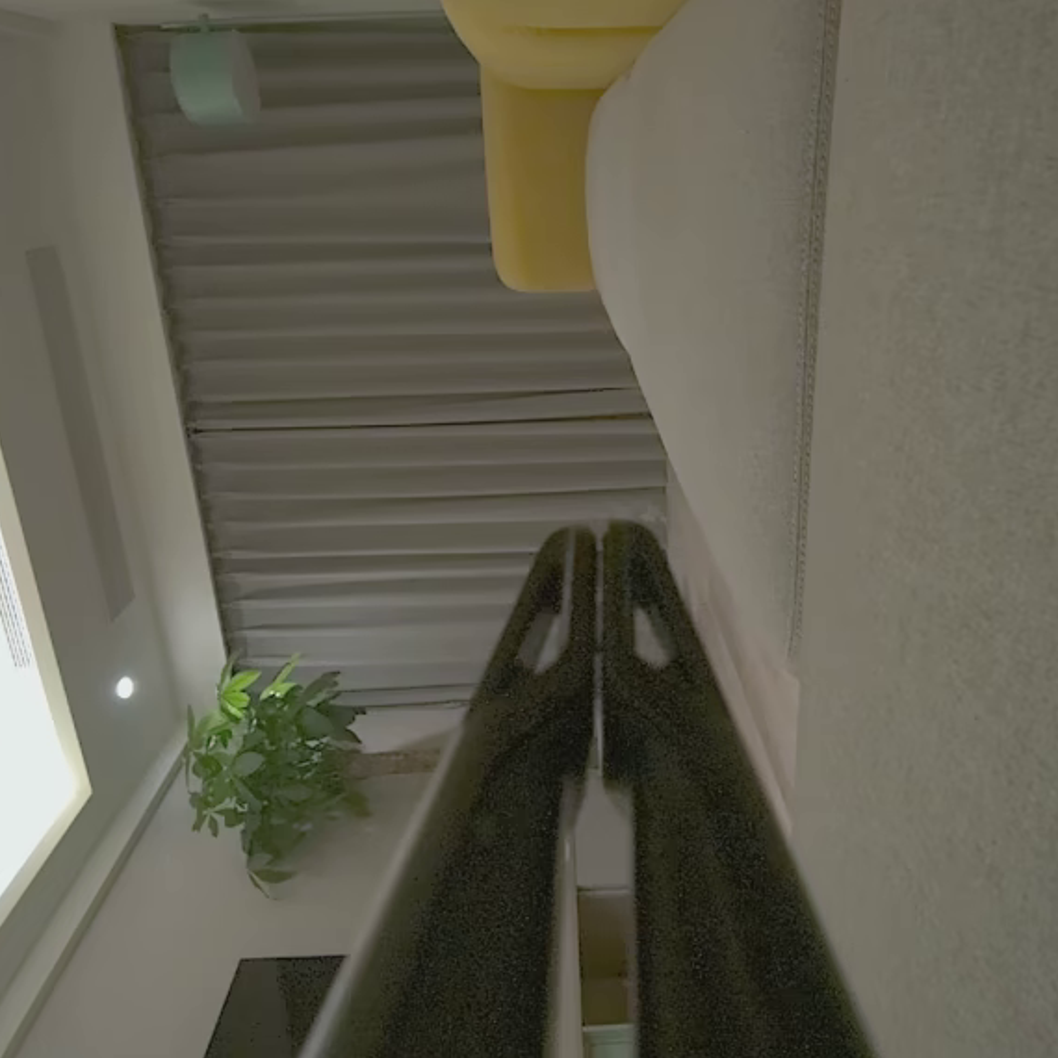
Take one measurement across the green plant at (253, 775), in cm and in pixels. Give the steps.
Physical span ≈ 70.8 cm
Opposite edges: (196, 824), (340, 701)
Span in the image = √((340 - 196)² + (824 - 701)²) = 189 px
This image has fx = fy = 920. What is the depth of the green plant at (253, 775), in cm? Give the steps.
Depth = focal length × physical span / span in the image = 920 × 70.8 / 189 = 344.6 cm
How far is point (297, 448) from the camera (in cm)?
395.8
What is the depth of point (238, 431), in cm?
393.1
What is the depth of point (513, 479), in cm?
403.5
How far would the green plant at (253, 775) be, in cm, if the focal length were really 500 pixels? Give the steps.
Depth = focal length × physical span / span in the image = 500 × 70.8 / 189 = 187.3 cm
